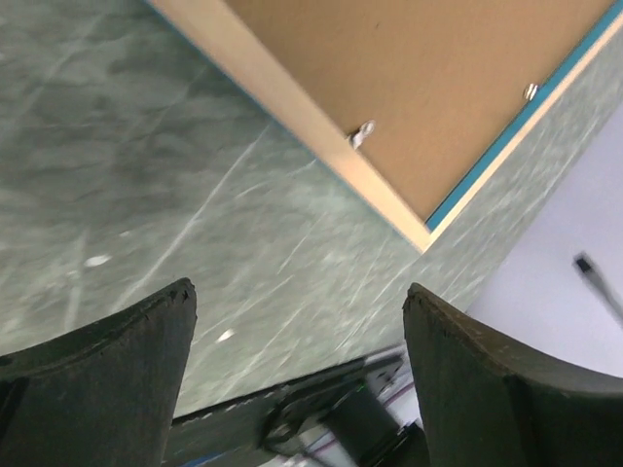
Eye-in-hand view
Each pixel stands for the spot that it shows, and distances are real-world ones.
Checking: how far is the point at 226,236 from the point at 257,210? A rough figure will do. 2 centimeters.
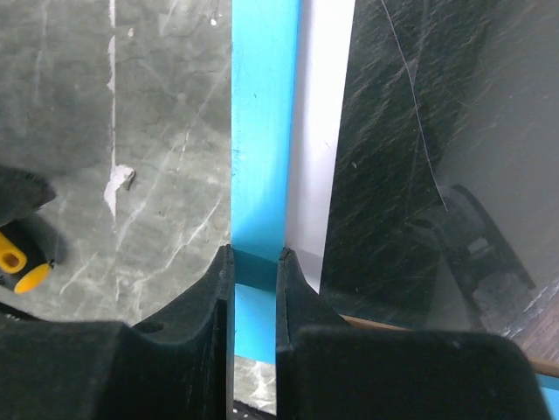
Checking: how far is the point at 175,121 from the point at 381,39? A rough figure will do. 9 centimeters.
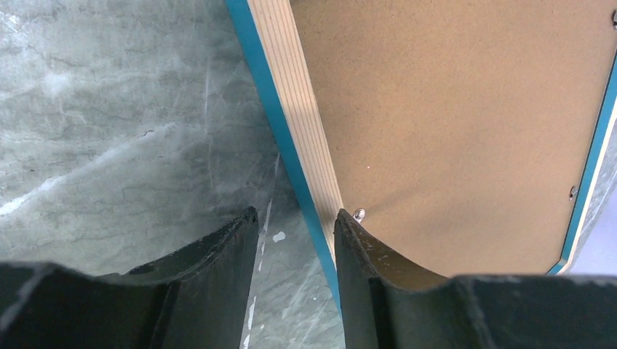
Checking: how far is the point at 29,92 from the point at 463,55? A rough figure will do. 19 centimeters.
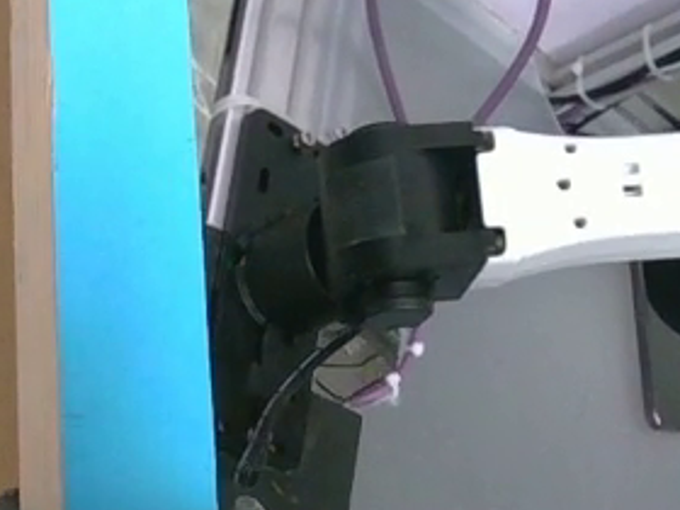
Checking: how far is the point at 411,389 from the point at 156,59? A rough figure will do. 53 centimeters.
